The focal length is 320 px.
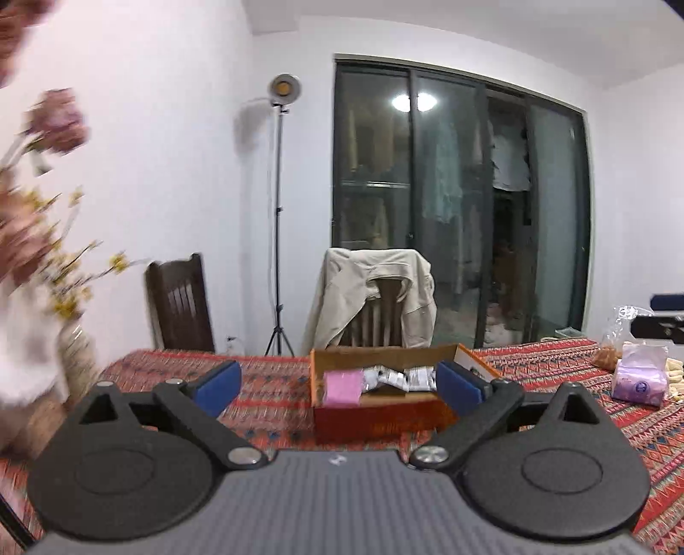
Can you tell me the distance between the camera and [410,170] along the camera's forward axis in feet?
6.992

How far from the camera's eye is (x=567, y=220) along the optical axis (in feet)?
7.218

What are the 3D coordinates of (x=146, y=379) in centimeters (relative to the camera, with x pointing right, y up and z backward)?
(-42.0, -20.5, -58.2)

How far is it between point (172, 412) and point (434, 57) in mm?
2581

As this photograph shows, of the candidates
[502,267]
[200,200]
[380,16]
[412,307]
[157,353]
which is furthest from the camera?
[502,267]

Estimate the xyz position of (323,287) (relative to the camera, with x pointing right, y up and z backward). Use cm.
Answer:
(-7.3, -0.9, -142.7)

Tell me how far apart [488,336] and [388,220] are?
1.447 m

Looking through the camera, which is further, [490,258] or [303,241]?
[490,258]

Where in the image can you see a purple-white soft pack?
[639,375]

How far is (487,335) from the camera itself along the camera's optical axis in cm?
267.9

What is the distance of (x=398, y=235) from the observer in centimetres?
224.5

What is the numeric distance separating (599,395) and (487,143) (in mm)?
2145

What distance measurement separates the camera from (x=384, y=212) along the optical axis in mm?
2211

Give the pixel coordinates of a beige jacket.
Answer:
(350, 290)

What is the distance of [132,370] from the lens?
0.605 m

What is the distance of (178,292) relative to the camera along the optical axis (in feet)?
3.175

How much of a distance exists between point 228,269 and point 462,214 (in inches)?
70.32

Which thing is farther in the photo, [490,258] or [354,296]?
[490,258]

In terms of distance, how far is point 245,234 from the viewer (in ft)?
6.447
